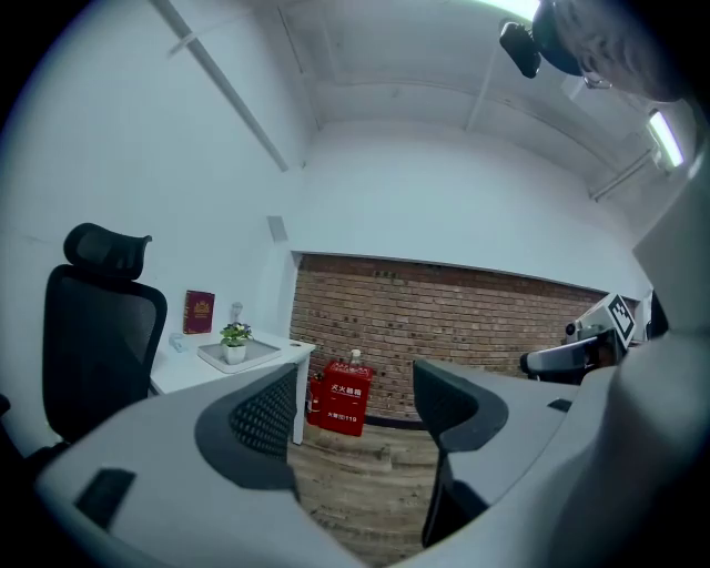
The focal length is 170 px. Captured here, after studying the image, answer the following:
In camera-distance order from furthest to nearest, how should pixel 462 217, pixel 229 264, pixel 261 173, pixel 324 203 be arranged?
pixel 324 203
pixel 462 217
pixel 261 173
pixel 229 264

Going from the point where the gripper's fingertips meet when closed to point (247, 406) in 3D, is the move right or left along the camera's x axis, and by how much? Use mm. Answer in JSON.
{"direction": "left", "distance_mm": 46}

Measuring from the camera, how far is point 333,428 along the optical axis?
1.03 metres

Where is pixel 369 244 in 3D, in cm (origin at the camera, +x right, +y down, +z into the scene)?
(10.5, -29.1, 123.8)

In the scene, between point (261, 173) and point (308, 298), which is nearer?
point (261, 173)

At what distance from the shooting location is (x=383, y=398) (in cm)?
119.5

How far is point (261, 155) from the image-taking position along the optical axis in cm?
94.0

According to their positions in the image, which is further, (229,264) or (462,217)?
(462,217)

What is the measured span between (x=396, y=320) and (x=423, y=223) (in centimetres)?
77.9

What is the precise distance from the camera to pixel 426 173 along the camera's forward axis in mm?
1239

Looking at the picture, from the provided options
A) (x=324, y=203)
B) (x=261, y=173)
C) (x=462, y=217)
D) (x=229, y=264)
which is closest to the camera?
(x=229, y=264)

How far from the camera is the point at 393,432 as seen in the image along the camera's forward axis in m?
1.10

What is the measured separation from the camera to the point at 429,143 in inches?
50.23

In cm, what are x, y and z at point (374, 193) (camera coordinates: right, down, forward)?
(15.1, -74.1, 128.1)

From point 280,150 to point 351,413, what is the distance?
2074mm

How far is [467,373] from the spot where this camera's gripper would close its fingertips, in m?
0.07

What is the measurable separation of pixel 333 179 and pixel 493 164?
5.175 feet

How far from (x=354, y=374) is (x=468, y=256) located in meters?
1.21

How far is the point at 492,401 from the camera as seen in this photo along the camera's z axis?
4.0cm

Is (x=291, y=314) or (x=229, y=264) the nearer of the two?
(x=229, y=264)

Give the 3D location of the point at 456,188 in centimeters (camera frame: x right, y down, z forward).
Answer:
(85.3, -81.0, 118.6)

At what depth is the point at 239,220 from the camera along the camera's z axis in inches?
35.89

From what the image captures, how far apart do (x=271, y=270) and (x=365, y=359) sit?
104.5cm

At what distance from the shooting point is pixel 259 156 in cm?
92.6

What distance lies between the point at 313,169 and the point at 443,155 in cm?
124.0

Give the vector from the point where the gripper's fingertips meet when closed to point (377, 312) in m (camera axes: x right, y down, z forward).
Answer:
(0.163, 0.179, 1.196)

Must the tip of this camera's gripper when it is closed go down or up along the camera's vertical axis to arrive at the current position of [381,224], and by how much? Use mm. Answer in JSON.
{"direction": "up", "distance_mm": 505}
